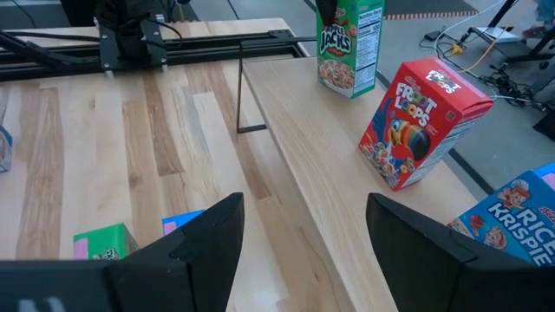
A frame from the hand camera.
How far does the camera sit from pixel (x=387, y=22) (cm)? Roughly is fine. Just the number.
284

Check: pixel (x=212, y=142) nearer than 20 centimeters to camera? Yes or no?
no

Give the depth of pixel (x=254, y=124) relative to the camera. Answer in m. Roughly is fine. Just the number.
0.55

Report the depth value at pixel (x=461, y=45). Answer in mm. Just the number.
2722

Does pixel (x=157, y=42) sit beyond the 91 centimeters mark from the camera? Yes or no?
no

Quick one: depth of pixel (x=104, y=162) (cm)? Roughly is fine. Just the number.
44

